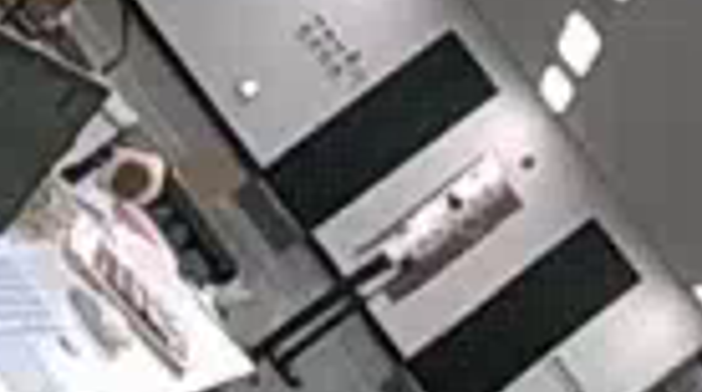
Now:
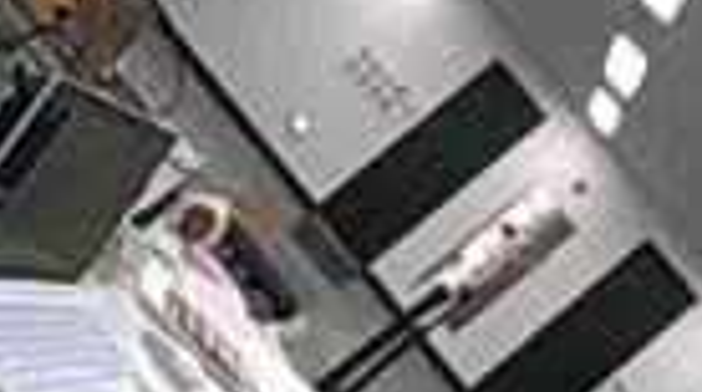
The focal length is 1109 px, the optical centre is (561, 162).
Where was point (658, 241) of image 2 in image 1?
[603, 220]
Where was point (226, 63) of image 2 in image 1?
[175, 21]
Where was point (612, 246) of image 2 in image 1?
[557, 222]
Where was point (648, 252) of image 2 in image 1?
[592, 229]
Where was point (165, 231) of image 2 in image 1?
[96, 186]
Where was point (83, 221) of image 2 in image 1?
[9, 171]
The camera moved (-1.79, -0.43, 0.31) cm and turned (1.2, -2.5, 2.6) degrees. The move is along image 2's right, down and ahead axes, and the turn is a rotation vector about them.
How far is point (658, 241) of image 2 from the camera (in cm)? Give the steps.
Same point in image 1: (603, 220)
Lens distortion: small
With the camera's turn undone = (603, 220) rotated by (-1.2, 2.5, -2.6) degrees = (655, 240)
Shift in x = 655 - 658 = -3 px, too small to triangulate
Depth by eye: about 1051.6 cm
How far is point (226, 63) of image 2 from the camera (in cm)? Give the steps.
Same point in image 1: (175, 21)
Lens distortion: small
With the camera's turn undone = (175, 21) rotated by (-1.2, 2.5, -2.6) degrees = (224, 63)
Shift in x = 224 - 226 = -2 px, too small to triangulate
Depth by eye: about 981.1 cm
